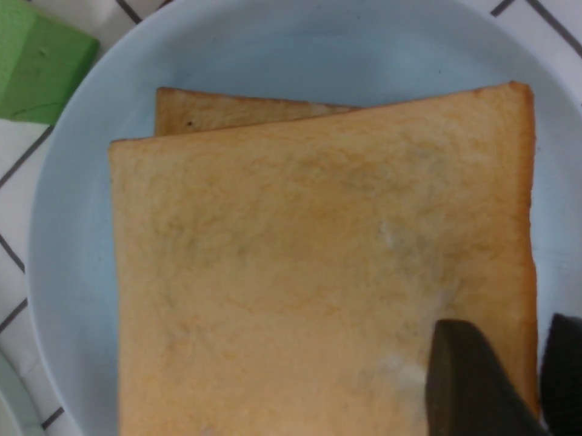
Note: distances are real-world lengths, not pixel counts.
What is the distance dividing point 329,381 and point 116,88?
122 millimetres

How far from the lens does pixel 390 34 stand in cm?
17.9

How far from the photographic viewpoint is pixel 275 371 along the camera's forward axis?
13.0 centimetres

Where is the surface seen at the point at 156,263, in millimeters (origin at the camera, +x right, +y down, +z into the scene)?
(-33, 11, 135)

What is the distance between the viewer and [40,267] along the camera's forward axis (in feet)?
0.624

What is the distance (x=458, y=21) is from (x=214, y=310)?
115mm

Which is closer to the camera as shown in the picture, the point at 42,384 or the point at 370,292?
the point at 370,292

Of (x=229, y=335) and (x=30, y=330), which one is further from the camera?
(x=30, y=330)

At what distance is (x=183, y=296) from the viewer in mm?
134

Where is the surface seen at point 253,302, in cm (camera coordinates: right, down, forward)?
(-0.9, 2.0, 13.1)

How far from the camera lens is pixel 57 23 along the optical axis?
0.175 meters

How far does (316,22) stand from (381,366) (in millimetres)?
111

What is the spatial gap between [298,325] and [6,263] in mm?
142

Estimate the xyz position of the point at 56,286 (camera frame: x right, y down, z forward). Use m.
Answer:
(-0.082, 0.024, 0.192)

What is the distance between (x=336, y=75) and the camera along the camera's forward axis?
0.607 feet

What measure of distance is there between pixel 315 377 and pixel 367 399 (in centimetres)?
1.3

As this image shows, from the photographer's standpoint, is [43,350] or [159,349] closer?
[159,349]

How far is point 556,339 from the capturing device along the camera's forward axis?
0.107m

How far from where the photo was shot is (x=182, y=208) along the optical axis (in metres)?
0.134

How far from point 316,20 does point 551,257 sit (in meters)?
0.109

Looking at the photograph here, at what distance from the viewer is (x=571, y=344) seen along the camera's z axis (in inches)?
4.04
